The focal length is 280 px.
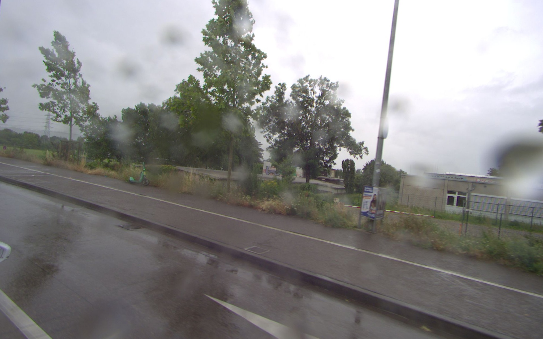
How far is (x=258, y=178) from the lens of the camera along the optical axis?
11.2m

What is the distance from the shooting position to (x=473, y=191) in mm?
32269

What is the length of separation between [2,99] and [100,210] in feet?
93.2

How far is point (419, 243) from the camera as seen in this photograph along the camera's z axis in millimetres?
6877

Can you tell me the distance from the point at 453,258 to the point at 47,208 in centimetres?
953

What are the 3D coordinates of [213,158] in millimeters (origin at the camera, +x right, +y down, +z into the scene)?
(-12630, -3853, 59591)

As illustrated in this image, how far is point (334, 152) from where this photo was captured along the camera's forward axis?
38559mm

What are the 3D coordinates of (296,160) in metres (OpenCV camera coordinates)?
(3.29, -2.22, 38.06)

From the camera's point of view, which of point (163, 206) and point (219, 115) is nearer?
point (163, 206)

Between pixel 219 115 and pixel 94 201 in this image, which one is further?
pixel 219 115

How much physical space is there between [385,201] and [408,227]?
2.99ft

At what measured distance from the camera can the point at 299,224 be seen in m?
7.95

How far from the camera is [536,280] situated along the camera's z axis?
5.19 meters

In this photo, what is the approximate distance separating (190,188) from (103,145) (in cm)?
5069

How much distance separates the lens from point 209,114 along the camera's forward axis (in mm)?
10835

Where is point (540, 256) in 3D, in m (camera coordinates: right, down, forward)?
(5.65, 1.61, 5.89)

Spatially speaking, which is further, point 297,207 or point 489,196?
point 489,196

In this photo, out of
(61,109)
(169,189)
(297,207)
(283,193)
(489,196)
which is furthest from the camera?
(489,196)

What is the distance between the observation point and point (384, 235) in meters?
7.47

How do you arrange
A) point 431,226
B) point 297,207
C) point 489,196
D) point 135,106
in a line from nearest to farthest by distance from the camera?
point 431,226, point 297,207, point 489,196, point 135,106

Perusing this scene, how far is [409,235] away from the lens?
285 inches

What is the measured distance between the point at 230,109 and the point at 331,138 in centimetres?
2467

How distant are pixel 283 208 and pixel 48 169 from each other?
1355cm
